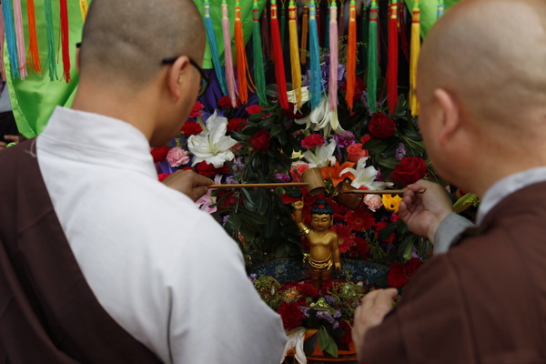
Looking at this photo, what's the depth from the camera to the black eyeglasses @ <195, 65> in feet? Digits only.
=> 4.6
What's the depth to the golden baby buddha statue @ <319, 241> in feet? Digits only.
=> 6.5
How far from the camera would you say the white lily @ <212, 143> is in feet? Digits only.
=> 6.7
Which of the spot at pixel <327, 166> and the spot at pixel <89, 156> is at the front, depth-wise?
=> spot at pixel <89, 156>
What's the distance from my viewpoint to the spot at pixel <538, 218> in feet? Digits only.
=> 3.7
